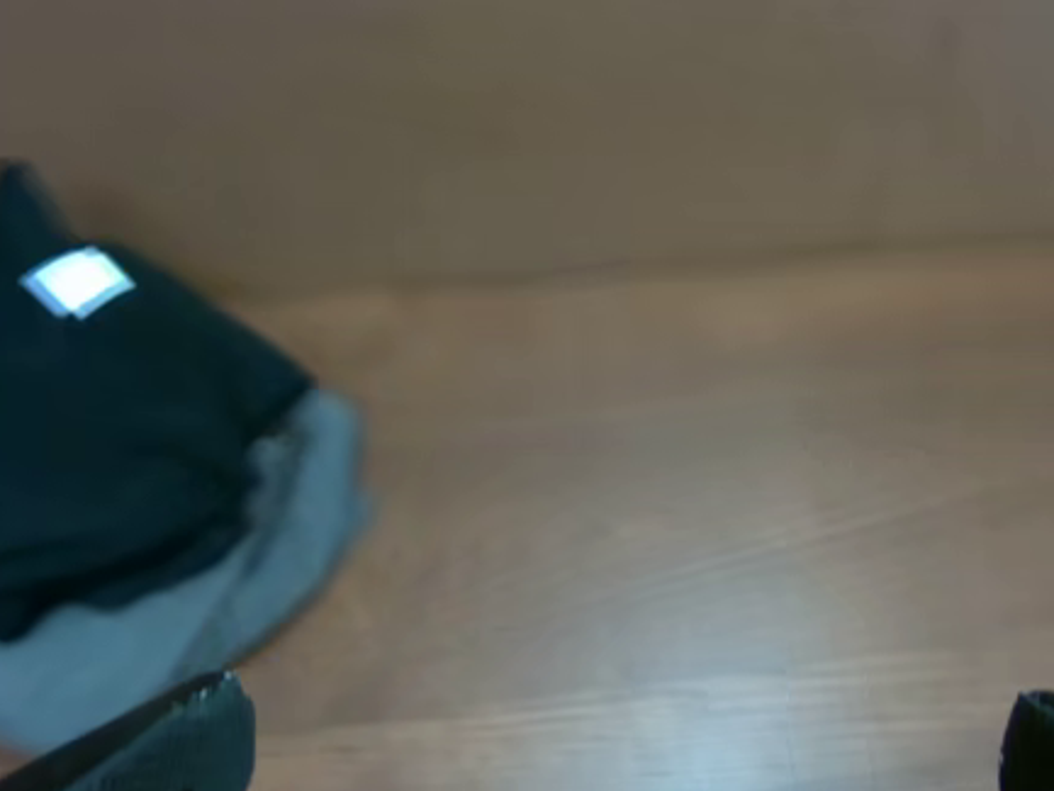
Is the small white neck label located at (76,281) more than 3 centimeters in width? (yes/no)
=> Yes
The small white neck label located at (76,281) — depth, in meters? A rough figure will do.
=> Approximately 0.43 meters
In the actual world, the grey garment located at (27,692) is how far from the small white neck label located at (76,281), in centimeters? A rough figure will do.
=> Approximately 22 centimeters
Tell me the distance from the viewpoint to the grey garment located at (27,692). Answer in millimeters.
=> Approximately 414 millimeters
